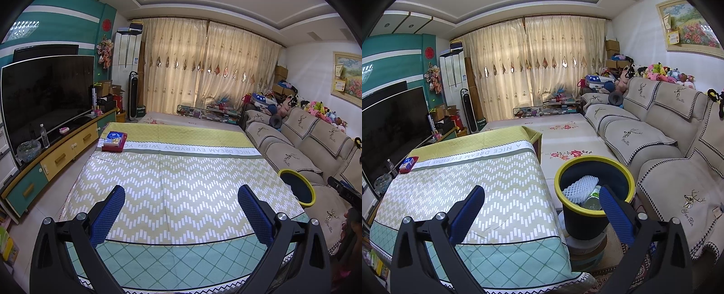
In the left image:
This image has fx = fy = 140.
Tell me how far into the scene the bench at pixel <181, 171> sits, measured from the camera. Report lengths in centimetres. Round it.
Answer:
~36 cm
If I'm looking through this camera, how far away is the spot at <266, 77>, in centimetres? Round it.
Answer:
~228 cm
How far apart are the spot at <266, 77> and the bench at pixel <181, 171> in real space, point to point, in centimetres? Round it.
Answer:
~314 cm
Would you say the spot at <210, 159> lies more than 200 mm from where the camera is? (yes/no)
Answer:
yes
